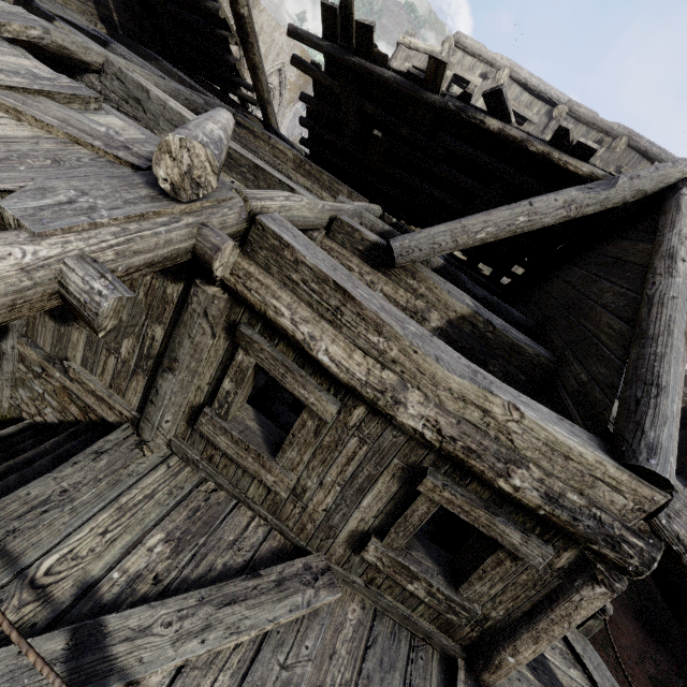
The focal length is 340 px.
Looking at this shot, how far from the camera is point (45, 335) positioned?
4.41 m

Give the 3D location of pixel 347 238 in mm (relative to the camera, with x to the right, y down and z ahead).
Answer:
(60, -1666, 5469)

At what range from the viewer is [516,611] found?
11.8ft

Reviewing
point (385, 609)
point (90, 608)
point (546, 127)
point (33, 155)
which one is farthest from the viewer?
point (546, 127)

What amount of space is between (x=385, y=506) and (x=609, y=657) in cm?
817

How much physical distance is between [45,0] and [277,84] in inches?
676

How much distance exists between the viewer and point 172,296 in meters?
3.71

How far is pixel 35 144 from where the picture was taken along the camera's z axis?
244 cm

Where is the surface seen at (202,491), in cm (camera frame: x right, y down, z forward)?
(-171, 179, 416)

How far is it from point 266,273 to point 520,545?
3527 mm

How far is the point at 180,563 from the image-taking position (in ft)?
11.5

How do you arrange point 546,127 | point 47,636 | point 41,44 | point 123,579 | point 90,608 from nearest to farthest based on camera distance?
point 47,636, point 90,608, point 123,579, point 41,44, point 546,127

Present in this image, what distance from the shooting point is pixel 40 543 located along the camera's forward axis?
3072 millimetres

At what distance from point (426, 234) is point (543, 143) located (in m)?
3.34

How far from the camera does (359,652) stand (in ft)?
12.1

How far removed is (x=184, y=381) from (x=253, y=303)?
136cm

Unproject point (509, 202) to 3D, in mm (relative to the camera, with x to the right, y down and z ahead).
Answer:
(3693, -3143, 7648)

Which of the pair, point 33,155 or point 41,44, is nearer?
point 33,155

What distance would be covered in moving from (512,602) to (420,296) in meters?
3.91

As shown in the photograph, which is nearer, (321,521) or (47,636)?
(47,636)

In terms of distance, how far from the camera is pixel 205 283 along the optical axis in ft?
11.5

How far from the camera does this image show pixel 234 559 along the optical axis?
3.76 m

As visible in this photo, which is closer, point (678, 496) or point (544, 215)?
point (678, 496)
